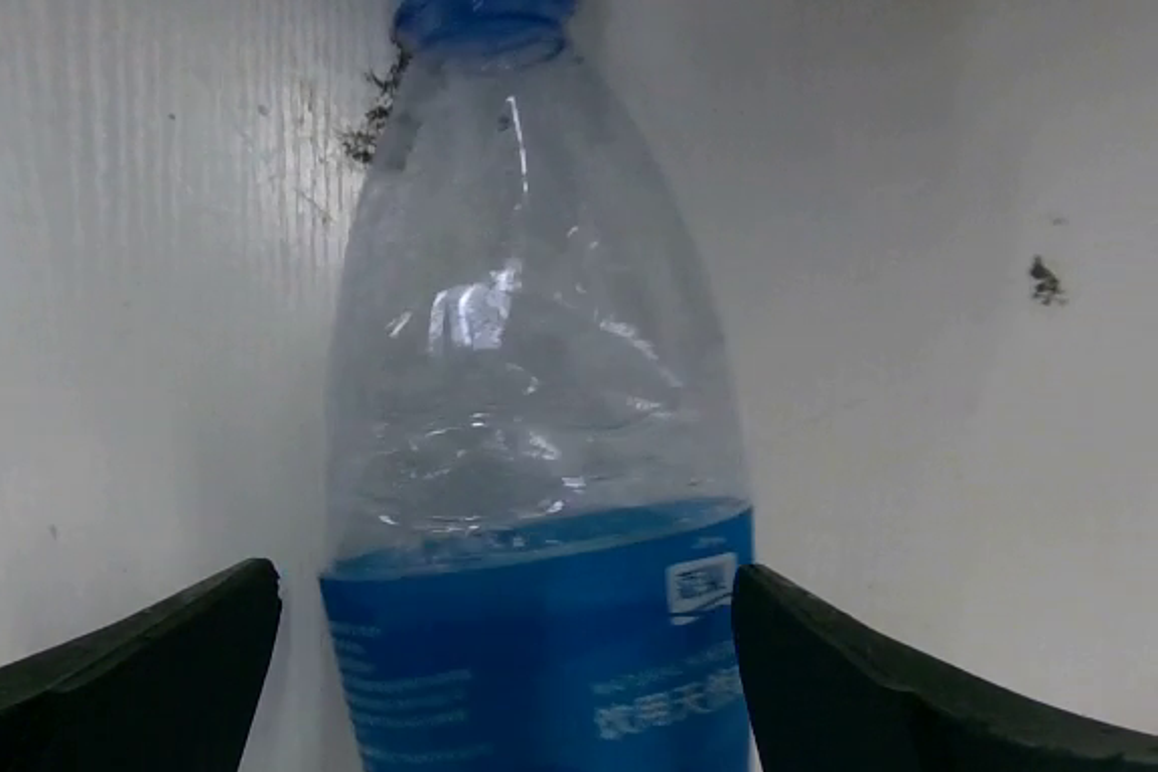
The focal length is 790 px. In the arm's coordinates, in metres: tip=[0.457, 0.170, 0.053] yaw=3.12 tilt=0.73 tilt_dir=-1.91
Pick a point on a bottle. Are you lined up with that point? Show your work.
Bottle: pixel (534, 605)
Spot straight below the gripper: (500, 579)
Offset right in the image ≈ 0.004 m
Offset up in the image ≈ -0.002 m
Image right, in the arm's axes = (cos(yaw), sin(yaw)) = (cos(3.12), sin(3.12)) = (-1.000, 0.022)
Image up, in the arm's axes = (-sin(yaw), cos(yaw)) = (-0.022, -1.000)
Move = offset right × image right + offset up × image up = 0.004 × (-1.000, 0.022) + (-0.002) × (-0.022, -1.000) = (-0.004, 0.002) m
New position = tip + move = (0.457, 0.170) + (-0.004, 0.002) = (0.453, 0.172) m
Length of the move = √((-0.004)² + 0.002²) = 0.004 m
Lined up (within 0.02 m)? 0.004 < 0.02, so yes
